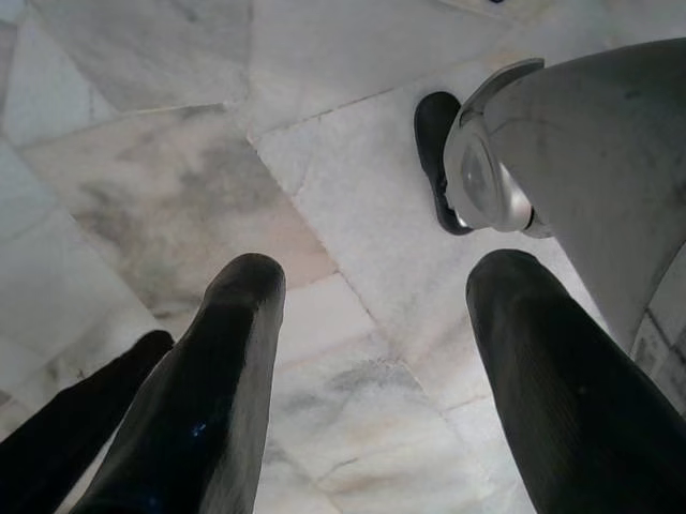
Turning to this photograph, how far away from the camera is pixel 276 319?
0.098 meters

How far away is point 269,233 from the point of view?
57.1cm

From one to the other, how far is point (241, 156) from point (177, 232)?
13.7cm

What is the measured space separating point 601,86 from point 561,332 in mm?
54

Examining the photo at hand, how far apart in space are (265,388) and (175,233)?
54.2cm

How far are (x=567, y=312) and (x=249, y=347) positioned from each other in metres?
0.055

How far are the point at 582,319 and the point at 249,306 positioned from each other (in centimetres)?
5.8

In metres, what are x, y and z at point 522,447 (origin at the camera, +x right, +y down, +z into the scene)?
(0.032, 0.034, 0.078)

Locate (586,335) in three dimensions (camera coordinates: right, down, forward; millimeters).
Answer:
(41, 13, 71)

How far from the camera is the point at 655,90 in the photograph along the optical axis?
0.077 metres

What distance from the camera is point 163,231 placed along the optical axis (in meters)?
0.581

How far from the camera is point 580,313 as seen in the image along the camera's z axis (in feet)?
0.253

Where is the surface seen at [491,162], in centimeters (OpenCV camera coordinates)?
(6.9, -4.6, 20.1)

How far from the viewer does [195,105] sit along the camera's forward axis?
1.743 feet

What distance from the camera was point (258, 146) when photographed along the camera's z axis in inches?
21.30

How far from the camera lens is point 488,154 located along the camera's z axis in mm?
204

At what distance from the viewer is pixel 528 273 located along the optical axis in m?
0.089
